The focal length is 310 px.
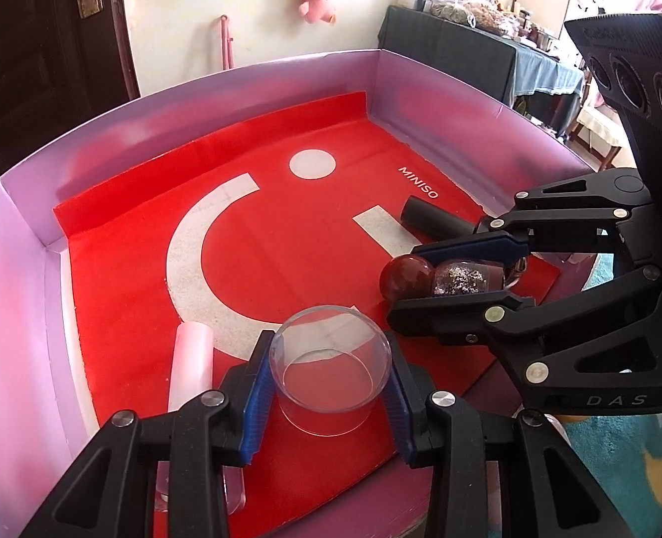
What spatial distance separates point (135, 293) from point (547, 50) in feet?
6.679

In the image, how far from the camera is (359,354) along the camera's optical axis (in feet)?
0.313

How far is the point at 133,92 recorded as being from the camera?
575 mm

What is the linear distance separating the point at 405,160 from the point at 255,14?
1.069m

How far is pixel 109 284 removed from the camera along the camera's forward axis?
0.138m

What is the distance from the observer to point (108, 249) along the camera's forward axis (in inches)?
5.93

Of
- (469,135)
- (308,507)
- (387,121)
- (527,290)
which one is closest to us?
(308,507)

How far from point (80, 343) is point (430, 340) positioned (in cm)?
17.5

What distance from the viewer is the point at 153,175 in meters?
0.166

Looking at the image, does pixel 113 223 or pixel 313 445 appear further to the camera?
pixel 113 223

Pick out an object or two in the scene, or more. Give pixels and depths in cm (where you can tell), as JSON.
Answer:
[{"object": "red MINISO mat", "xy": [279, 233], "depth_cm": 16.7}, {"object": "pink box", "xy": [5, 293]}, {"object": "frosted tube", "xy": [192, 362], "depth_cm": 10.5}, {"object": "clear plastic cup", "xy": [329, 367]}]

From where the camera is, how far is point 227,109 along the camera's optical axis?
17.8 cm

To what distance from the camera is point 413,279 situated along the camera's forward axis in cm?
13.0

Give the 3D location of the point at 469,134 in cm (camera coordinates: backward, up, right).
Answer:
(-19.3, 9.8, 10.2)

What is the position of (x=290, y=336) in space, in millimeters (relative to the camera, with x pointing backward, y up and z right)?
(-95, -22, -13)

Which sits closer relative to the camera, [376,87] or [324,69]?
[324,69]

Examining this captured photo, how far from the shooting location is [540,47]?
106.7 cm

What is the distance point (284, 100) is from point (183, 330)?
0.565 ft
